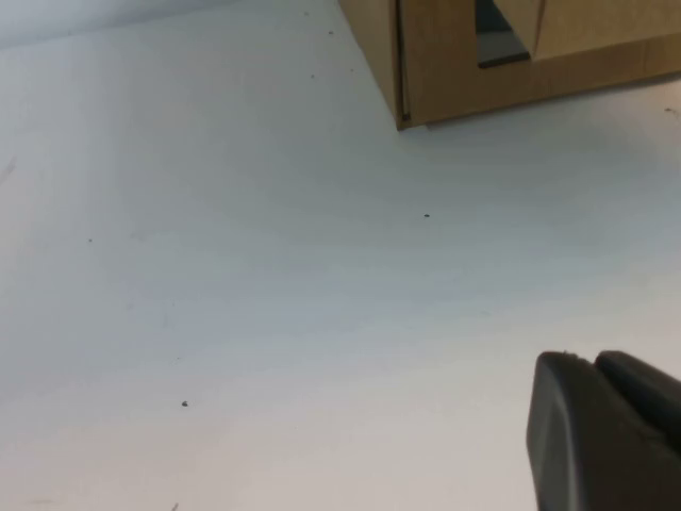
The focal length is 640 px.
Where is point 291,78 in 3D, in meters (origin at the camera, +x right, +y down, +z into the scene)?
(-0.035, -0.152, 0.527)

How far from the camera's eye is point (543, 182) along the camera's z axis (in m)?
0.384

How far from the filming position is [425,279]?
33.7 centimetres

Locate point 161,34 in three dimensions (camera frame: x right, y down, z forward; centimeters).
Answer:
(-16.7, -22.2, 62.8)

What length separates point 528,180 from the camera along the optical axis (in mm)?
386

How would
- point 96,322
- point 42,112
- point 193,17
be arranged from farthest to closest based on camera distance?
point 193,17
point 42,112
point 96,322

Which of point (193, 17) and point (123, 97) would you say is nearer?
point (123, 97)

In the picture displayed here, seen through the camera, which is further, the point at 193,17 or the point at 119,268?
the point at 193,17

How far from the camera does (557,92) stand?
1.426 feet

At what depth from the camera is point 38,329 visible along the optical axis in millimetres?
346

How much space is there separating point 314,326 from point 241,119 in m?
0.223

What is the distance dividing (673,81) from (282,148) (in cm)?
27.4

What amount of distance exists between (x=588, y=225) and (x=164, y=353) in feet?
0.767

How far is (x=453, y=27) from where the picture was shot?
1.303 ft

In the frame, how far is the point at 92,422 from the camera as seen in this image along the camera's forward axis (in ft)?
0.983

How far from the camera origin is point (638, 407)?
0.095 m

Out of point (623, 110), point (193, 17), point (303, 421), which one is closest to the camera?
point (303, 421)

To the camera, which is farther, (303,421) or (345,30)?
(345,30)

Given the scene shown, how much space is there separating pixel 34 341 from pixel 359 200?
19.6 cm

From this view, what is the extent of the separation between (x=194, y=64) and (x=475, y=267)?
1.148 ft

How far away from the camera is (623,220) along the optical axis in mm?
351

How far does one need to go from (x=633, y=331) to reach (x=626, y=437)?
23.5 cm

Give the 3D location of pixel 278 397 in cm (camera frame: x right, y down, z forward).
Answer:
(-2.5, 6.1, 29.6)
